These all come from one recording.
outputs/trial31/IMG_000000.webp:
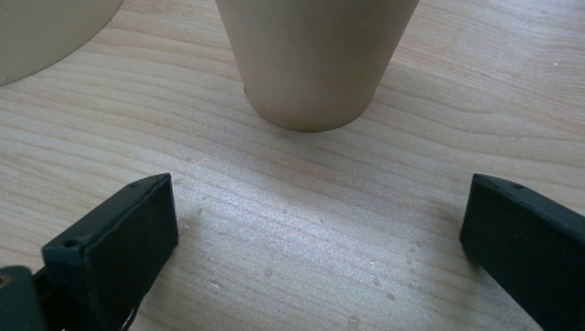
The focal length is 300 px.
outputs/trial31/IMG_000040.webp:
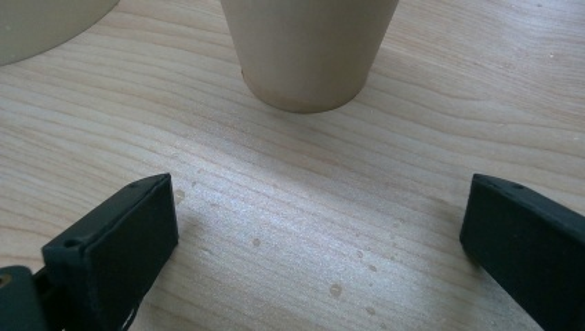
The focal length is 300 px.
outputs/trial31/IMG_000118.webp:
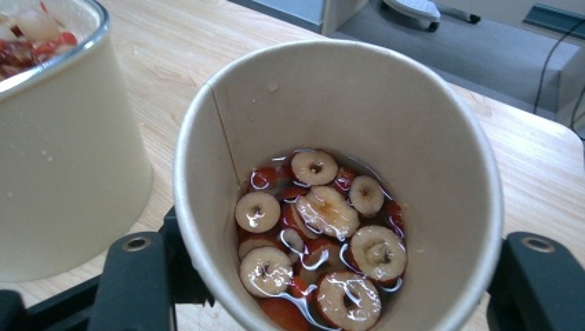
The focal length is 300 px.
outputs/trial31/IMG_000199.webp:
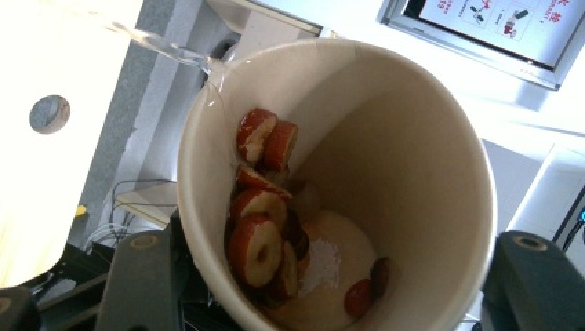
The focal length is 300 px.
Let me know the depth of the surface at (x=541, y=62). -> 123.7 cm
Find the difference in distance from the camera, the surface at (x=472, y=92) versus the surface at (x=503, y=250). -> 128.2 cm
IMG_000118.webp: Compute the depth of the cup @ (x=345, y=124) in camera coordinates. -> 12.8 cm
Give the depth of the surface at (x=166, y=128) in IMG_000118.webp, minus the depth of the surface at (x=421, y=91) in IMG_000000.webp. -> 15.9 cm
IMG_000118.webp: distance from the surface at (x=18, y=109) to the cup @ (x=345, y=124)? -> 13.3 cm
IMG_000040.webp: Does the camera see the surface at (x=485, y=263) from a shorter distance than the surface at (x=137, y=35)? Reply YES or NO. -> YES
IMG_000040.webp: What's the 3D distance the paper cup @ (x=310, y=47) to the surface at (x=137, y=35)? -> 9.8 cm
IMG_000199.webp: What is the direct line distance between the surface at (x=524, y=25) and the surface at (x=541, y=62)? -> 17.0 cm
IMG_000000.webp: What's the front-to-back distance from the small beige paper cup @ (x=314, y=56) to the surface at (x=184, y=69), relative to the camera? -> 5.0 cm
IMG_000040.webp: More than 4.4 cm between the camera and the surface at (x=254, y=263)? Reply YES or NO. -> YES
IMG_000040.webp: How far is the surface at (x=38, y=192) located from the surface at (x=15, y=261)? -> 2.3 cm
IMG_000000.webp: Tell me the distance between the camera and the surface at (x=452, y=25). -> 14.3 cm
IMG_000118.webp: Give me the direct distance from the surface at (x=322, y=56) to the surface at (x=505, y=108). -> 34.2 cm
